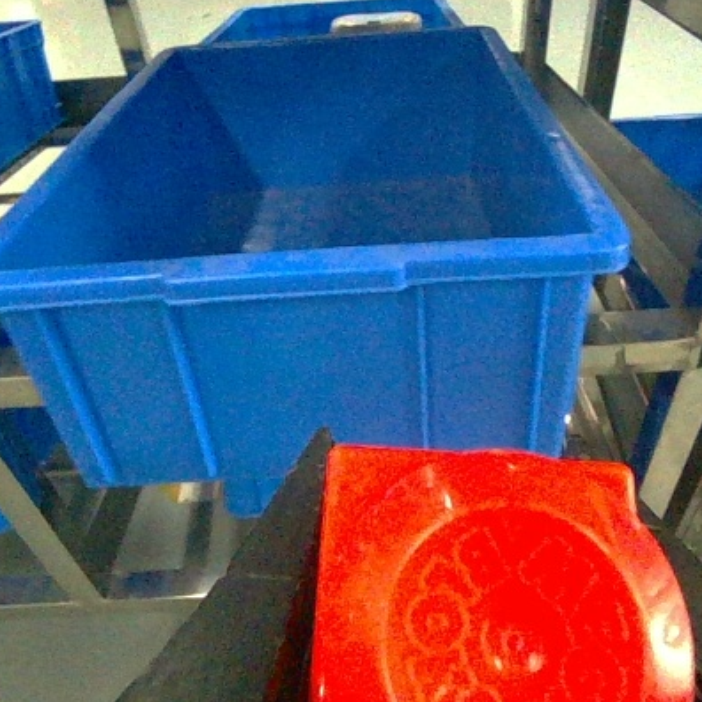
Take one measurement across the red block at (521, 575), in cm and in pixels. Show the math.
Physical span ~ 3.4 cm
Edges: (316, 575), (674, 575)
Span in the image = 674 - 316 = 358 px
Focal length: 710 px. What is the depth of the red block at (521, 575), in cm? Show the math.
Depth = focal length * physical span / span in the image = 710 * 3.4 / 358 = 6.7 cm
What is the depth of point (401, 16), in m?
1.00
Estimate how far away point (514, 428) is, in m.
0.43
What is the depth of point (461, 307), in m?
0.37
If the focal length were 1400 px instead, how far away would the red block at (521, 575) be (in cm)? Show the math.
Depth = focal length * physical span / span in the image = 1400 * 3.4 / 358 = 13.3 cm
